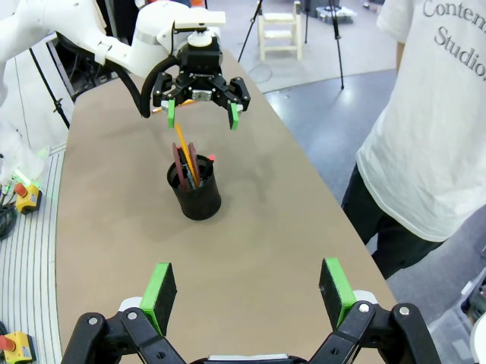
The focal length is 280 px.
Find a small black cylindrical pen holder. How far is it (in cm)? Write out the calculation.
Pixel: (200, 202)
Opposite edges: (176, 195), (215, 182)
Span in pixels = √((215 - 176)² + (195 - 182)²) = 41 px
Actual span ≈ 7.2 cm
Distance from the camera = focal length × actual span / span in pixels = 280 × 7.2 / 41 = 49.2 cm
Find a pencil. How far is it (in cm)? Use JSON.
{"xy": [184, 147], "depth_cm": 47.0}
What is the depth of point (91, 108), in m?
0.807
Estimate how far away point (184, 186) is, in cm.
49.3
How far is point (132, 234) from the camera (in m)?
0.517
